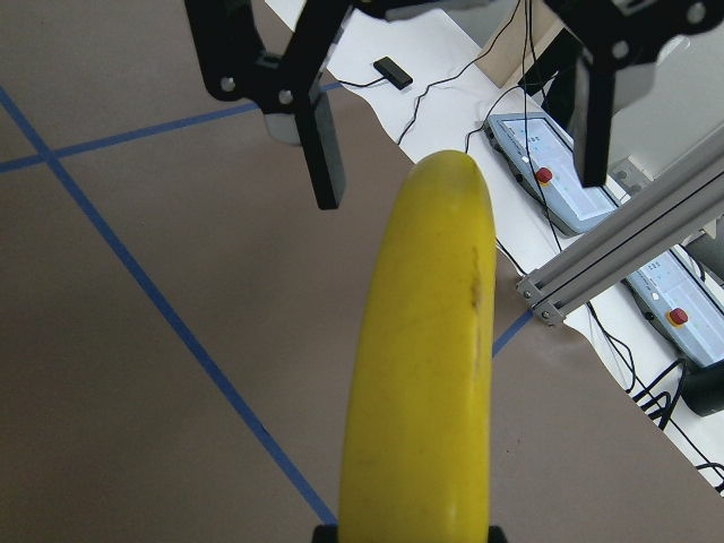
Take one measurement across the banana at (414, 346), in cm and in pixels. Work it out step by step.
Real size ≈ 3.2 cm
Edge pixels: (358, 345), (489, 349)
Size in the image = √((489 − 358)² + (349 − 345)²) = 131 px
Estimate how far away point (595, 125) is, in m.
0.173
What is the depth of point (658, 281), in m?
0.995
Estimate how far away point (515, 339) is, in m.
0.604
